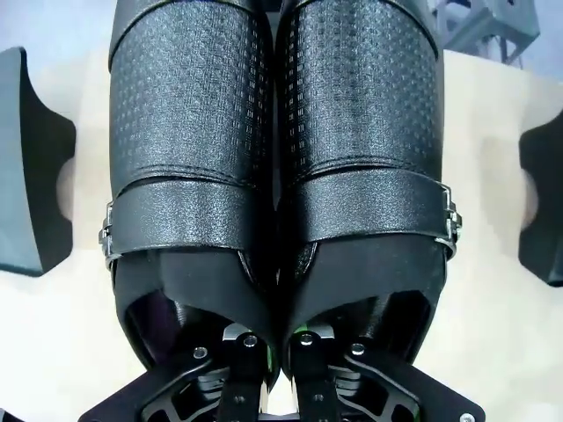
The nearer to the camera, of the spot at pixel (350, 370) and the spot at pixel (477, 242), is the spot at pixel (350, 370).
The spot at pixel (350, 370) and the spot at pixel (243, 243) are 56 mm apart.
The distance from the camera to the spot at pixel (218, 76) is 99 mm.
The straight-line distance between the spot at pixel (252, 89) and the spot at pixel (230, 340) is 89 mm.
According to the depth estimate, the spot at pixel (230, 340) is 107 mm from the camera.
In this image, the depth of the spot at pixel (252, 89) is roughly 106 mm.
